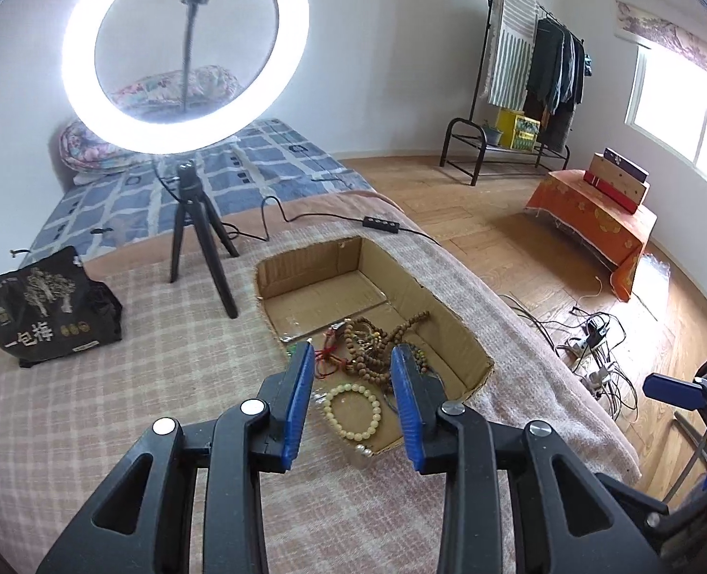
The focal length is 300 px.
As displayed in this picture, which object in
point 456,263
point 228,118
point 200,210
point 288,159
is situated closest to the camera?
point 228,118

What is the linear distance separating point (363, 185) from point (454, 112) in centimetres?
173.3

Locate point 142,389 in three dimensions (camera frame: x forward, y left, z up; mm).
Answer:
(265, 243, -122)

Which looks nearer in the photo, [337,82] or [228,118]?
[228,118]

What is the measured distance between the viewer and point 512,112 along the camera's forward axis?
5.245ft

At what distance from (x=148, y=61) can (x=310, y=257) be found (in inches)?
12.51

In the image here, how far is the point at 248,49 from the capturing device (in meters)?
0.218

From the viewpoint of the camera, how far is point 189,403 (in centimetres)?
26.9

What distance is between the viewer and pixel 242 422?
74 millimetres

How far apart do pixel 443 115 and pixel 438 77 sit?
1.040 ft

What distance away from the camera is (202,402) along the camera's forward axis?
0.896 ft

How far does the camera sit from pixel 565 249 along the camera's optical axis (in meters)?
1.251

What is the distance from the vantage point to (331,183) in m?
0.725

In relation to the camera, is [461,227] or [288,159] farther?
[461,227]

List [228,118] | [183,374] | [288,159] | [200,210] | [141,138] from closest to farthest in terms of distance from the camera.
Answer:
[141,138] < [228,118] < [183,374] < [200,210] < [288,159]

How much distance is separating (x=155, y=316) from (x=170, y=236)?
20.5 cm

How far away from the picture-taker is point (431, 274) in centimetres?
46.2

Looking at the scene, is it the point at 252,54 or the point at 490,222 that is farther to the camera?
the point at 490,222

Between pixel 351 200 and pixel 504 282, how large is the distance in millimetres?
697

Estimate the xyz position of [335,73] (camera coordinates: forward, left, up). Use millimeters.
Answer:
(1369, 100, 1210)

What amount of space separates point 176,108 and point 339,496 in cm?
40.9

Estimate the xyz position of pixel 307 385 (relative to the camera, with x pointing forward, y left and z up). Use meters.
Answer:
(0.102, 0.017, -0.036)

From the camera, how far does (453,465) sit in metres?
0.064
